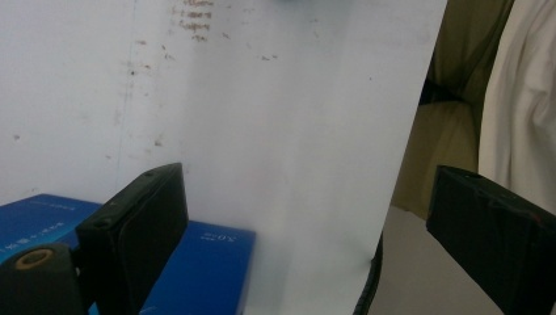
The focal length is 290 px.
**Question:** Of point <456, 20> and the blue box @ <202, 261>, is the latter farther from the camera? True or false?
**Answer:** False

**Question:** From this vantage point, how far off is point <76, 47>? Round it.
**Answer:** 29 cm

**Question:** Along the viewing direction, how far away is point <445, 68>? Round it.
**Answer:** 41 cm

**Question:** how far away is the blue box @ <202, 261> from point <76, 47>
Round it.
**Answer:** 25 cm

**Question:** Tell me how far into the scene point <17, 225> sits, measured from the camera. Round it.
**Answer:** 24 cm

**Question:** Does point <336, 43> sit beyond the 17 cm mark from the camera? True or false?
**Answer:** True

